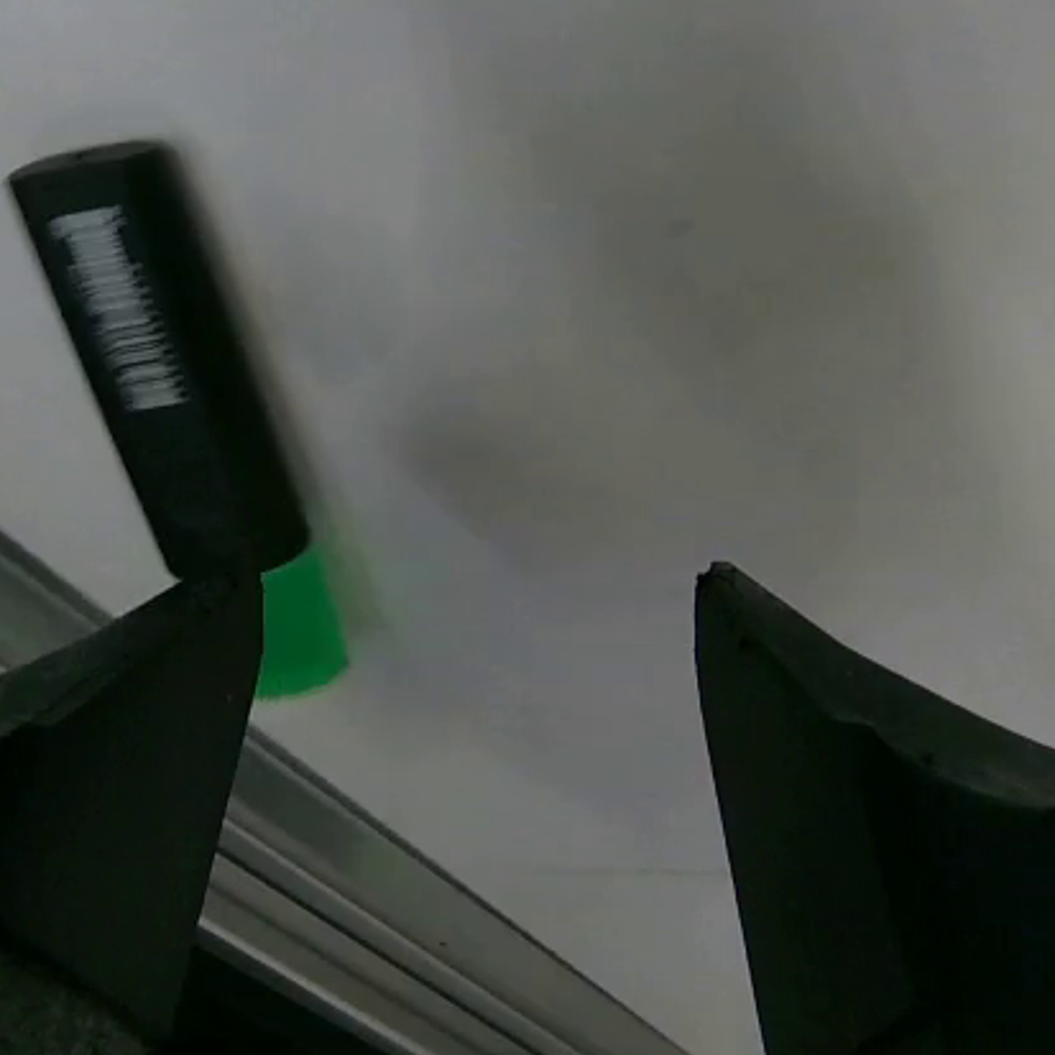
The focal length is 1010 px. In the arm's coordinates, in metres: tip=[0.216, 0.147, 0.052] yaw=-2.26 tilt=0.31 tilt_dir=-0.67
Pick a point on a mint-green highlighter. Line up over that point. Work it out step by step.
Mint-green highlighter: pixel (113, 218)
Where the gripper would land: (484, 444)
Offset right in the image ≈ -0.054 m
Offset up in the image ≈ 0.046 m
Image right, in the arm's axes = (cos(yaw), sin(yaw)) = (cos(-2.26), sin(-2.26)) = (-0.636, -0.772)
Image up, in the arm's axes = (-sin(yaw), cos(yaw)) = (0.772, -0.636)
Move = offset right · image right + offset up · image up = -0.054 · (-0.636, -0.772) + 0.046 · (0.772, -0.636) = (0.070, 0.012) m
New position = tip + move = (0.216, 0.147) + (0.070, 0.012) = (0.286, 0.159) m
Length of the move = √(0.070² + 0.012²) = 0.071 m
Lined up already (within 0.02 m)? 0.071 ≥ 0.02, so no
